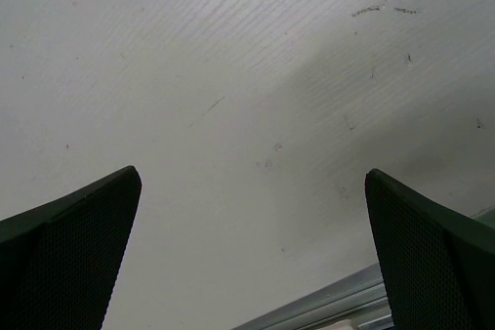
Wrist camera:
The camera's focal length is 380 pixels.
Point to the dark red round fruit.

not in frame

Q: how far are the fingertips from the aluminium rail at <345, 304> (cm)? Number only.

18.5

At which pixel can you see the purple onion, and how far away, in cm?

not visible

